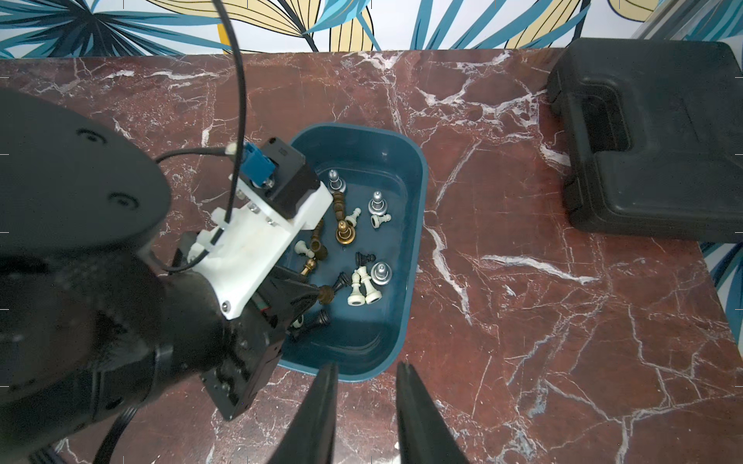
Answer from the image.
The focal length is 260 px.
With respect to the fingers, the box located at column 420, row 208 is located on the right.
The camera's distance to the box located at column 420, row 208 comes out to 26.9 centimeters.
